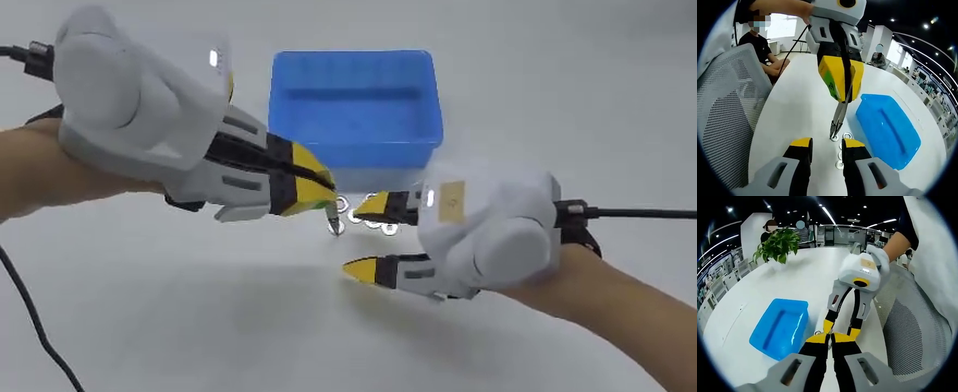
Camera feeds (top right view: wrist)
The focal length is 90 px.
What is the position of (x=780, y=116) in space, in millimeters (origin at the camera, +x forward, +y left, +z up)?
(154, 95, -33)

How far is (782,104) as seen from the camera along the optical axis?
0.178 meters

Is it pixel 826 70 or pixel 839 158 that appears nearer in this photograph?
pixel 826 70

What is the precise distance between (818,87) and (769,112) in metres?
0.158

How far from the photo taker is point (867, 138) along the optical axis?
5.84 inches

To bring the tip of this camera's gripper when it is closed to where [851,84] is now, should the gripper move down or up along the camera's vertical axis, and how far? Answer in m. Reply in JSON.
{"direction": "up", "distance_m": 0.078}

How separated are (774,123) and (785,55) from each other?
4012mm

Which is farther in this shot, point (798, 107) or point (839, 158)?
point (798, 107)

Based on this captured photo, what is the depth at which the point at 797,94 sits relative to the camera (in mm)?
213

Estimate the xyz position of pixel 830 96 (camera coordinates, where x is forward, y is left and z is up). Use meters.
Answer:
(0.234, -0.007, 0.010)

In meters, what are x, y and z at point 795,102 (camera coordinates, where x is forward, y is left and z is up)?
(0.190, 0.076, -0.007)

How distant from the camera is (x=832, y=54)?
8.0 cm

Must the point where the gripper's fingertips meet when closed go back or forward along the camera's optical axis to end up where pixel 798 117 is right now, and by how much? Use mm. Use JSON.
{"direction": "forward", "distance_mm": 37}

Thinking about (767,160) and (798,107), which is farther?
(798,107)

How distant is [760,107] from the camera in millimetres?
176

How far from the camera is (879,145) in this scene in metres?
0.114

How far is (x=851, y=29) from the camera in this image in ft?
0.330

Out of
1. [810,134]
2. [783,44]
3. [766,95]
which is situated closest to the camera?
[810,134]

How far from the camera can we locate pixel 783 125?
14.0 cm

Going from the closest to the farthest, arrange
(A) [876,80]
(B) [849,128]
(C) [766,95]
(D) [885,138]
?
(D) [885,138], (B) [849,128], (C) [766,95], (A) [876,80]

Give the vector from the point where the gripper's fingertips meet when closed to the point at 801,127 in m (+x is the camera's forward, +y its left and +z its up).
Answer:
(0.022, 0.051, 0.012)

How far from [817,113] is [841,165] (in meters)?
0.113

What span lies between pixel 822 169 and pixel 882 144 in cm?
10.4

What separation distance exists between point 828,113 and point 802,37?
14.458 ft

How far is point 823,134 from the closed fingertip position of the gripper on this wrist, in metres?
0.023

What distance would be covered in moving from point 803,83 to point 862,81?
0.257m

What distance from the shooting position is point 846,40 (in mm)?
95
